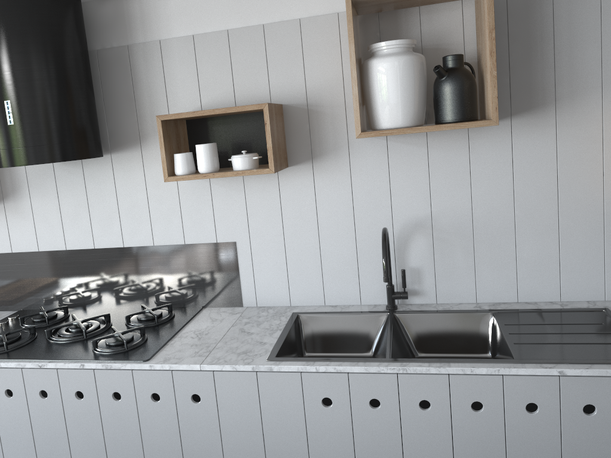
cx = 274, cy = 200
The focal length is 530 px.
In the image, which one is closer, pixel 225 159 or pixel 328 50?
pixel 328 50

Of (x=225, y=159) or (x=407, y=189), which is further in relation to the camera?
(x=225, y=159)

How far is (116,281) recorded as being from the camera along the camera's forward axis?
2475mm

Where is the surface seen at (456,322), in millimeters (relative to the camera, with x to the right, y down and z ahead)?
(698, 469, 2021)

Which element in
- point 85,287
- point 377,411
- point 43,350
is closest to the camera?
point 377,411

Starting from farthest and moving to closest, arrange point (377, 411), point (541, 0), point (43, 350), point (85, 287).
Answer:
point (85, 287) > point (43, 350) > point (541, 0) > point (377, 411)

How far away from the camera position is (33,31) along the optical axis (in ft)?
6.45

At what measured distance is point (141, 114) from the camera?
2320 millimetres

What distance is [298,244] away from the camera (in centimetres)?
224

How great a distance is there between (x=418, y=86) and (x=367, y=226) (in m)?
0.62

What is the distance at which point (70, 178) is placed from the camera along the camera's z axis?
96.5 inches

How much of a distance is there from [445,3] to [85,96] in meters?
1.44

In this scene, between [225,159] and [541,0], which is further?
[225,159]

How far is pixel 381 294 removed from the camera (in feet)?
7.19

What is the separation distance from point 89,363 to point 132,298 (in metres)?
0.58

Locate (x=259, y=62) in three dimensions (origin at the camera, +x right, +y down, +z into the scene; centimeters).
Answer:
(-7, -57, 216)

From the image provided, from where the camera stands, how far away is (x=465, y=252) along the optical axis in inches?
82.2

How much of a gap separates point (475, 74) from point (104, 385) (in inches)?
70.1

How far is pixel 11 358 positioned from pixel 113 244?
25.4 inches

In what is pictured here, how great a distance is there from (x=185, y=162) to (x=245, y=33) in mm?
592

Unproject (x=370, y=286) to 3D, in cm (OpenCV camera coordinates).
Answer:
(40, 36, 220)

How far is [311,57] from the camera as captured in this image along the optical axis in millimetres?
2110

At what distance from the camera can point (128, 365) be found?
1.86 m
